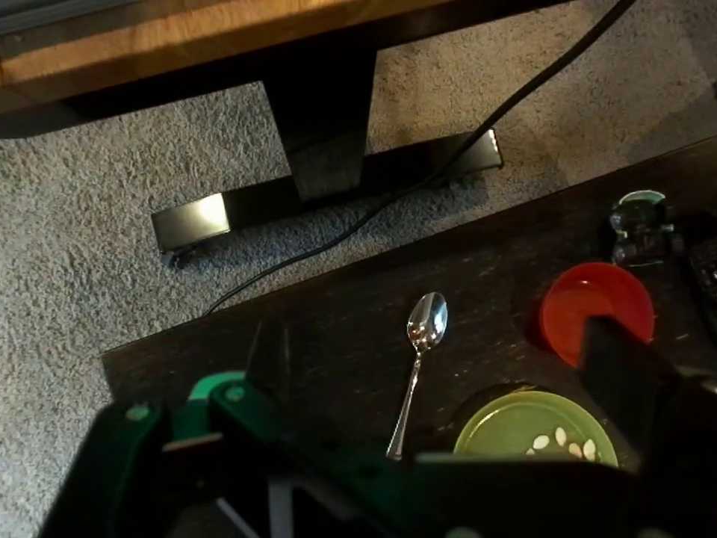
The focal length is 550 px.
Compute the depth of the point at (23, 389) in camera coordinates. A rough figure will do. 1030 millimeters.
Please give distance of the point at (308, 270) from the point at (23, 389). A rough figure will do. 596 millimeters.
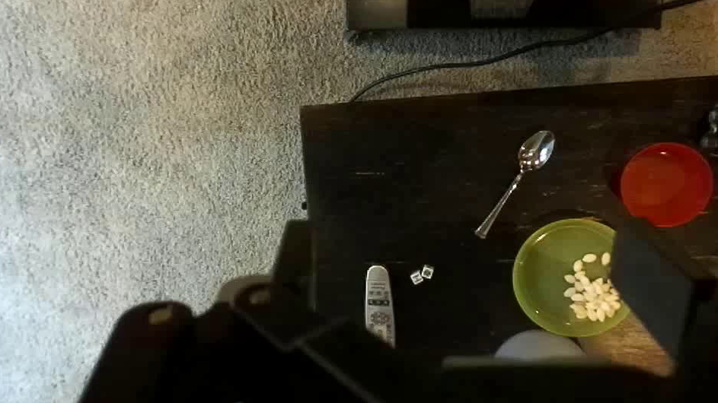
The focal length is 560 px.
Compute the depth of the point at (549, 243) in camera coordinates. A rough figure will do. 871 millimeters.
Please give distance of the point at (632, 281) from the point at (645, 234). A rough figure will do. 14 millimeters.
